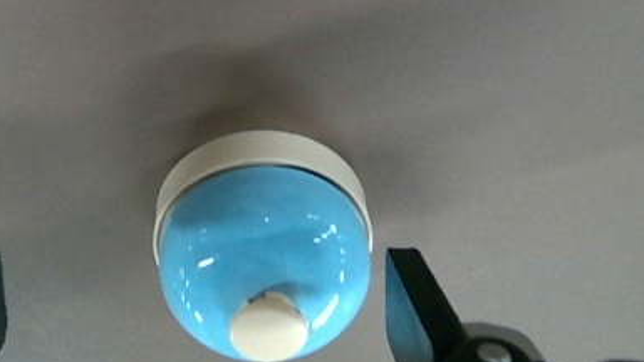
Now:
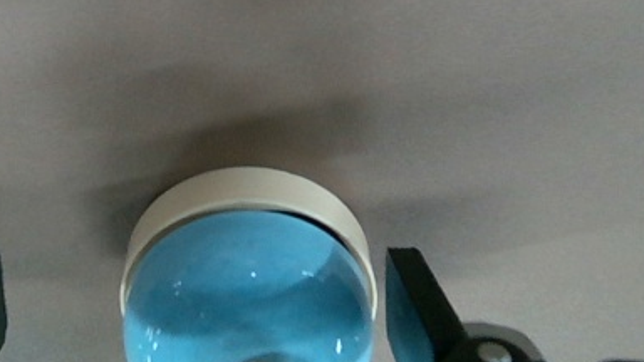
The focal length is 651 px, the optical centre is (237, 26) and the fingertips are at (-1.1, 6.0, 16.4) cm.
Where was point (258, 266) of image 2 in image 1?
[269, 213]
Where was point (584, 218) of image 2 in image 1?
[541, 161]
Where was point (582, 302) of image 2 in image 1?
[544, 233]
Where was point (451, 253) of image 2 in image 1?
[430, 196]
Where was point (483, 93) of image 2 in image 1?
[448, 60]
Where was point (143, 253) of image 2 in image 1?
[172, 206]
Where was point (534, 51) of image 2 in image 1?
[489, 23]
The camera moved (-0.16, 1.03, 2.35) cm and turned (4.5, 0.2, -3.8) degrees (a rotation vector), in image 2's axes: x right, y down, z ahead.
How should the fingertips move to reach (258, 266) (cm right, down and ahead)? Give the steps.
Same point in image 1: (269, 213)
Lens distortion: small
Without the rotation = (269, 213) rotated by (-4.5, -0.2, 3.8) degrees = (253, 271)
Shift in x = 253 - 258 = -5 px, too small to triangulate
Estimated depth: about 13.7 cm
Right of the camera = (x - centre x) * depth / focal length = (258 - 237) * 13.7 / 651 = 0.4 cm
Down from the camera = (y - centre y) * depth / focal length = (266 - 26) * 13.7 / 651 = 5.1 cm
Offset = (right, down, depth) - fingertips = (0.4, 5.1, 13.7) - (-1.1, 6.0, 16.4) = (1.5, -0.9, -2.7) cm
Between the fingers? maybe
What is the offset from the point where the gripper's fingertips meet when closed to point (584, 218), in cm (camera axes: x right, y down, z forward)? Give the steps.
Same point in image 1: (541, 161)
Lens distortion: small
Without the rotation = (541, 161) rotated by (-4.5, -0.2, 3.8) degrees = (533, 235)
Shift in x = 533 - 584 = -51 px
Pixels from centre = 533 - 237 = 296 px
Depth = (focal length * move right - pixels from centre * move ahead) / shift = (651 * (-0.16) - 296 * 2.35) / (-51) = (-104.16 - 695.6) / (-51) = -799.76 / (-51) = 15.7 cm
Right of the camera = (x - centre x) * depth / focal length = (584 - 237) * 15.7 / 651 = 8.4 cm
Down from the camera = (y - centre y) * depth / focal length = (218 - 26) * 15.7 / 651 = 4.6 cm
Offset = (right, down, depth) - fingertips = (8.4, 4.6, 15.7) - (-1.1, 6.0, 16.4) = (9.5, -1.4, -0.7) cm
Between the fingers? no
